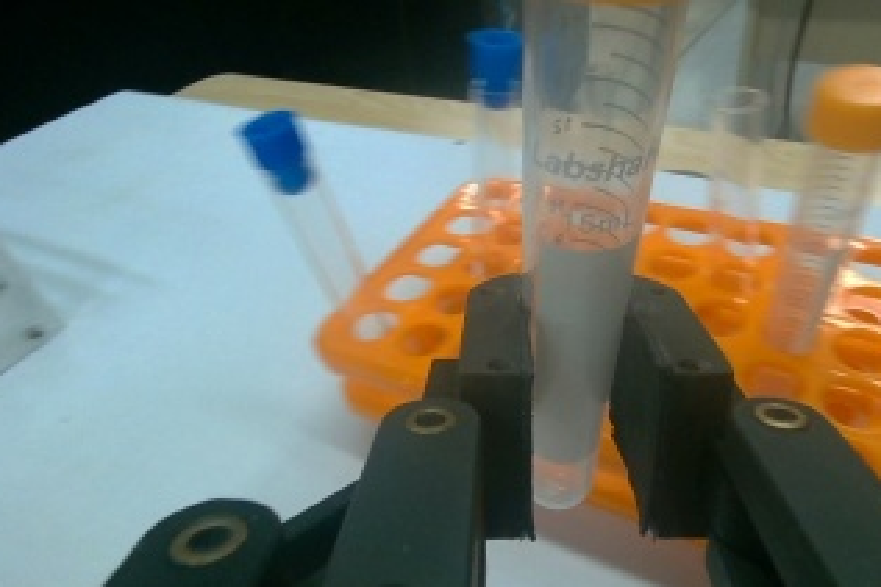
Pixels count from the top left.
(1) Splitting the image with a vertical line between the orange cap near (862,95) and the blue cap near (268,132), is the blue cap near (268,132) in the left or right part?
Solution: left
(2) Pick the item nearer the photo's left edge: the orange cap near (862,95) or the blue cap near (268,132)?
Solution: the blue cap
